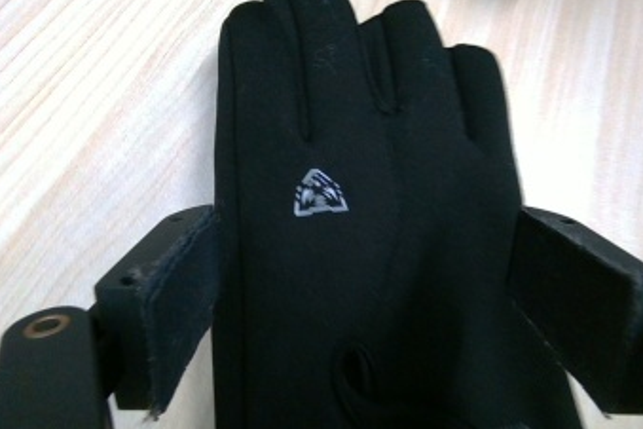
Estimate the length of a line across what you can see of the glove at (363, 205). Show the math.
Actual size ≈ 10.4 cm
Opposite edges: (217, 205), (520, 205)
Size in the image = 520 - 217 = 303 px
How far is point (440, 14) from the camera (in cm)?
19.4
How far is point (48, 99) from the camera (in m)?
0.15
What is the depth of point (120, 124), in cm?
15.1
